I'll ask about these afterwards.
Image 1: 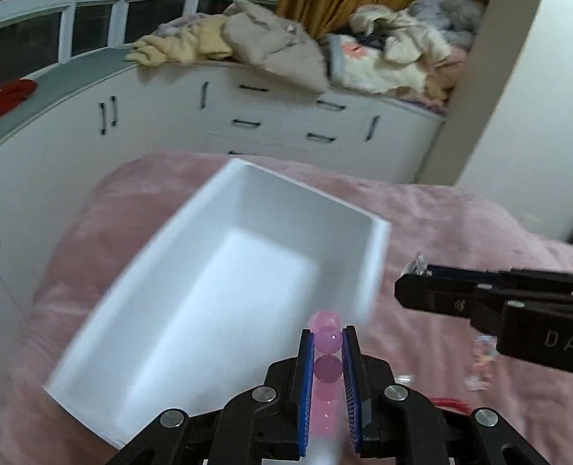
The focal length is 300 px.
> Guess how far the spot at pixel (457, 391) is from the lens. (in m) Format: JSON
{"answer_m": 0.271}
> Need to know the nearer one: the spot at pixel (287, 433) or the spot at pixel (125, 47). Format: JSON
{"answer": "spot at pixel (287, 433)"}
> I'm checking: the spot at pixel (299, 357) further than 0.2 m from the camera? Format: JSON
{"answer": false}
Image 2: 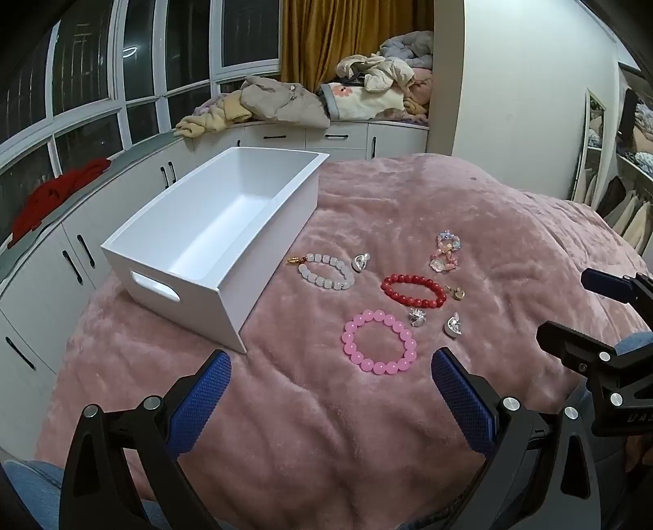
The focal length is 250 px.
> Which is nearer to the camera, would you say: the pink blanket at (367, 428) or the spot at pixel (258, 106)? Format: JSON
{"answer": "pink blanket at (367, 428)"}
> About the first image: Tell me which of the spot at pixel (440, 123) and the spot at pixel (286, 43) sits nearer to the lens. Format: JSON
{"answer": "spot at pixel (286, 43)"}
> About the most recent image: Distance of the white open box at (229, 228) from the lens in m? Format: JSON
{"answer_m": 0.371}
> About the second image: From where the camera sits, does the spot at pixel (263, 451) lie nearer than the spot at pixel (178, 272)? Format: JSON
{"answer": true}
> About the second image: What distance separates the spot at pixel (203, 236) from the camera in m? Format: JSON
{"answer_m": 0.356}
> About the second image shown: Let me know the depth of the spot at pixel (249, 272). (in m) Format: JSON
{"answer_m": 0.235}
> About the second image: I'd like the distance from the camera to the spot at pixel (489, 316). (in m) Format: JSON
{"answer_m": 0.255}
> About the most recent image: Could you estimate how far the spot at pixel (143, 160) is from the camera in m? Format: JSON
{"answer_m": 0.798}
